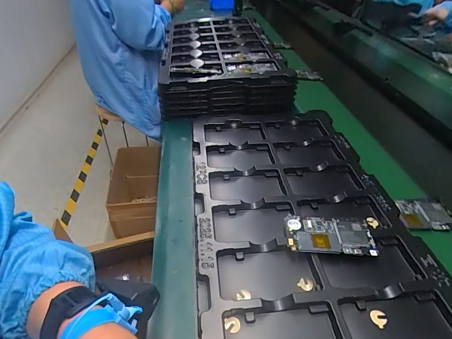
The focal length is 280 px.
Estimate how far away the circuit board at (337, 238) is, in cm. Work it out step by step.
Edges: (285, 234), (374, 239)
Real size ≈ 13.1 cm
Apparent size = √((374 − 285)² + (239 − 234)²) = 89 px
Depth = focal length × real size ÷ apparent size = 280 × 13.1 ÷ 89 = 41.2 cm
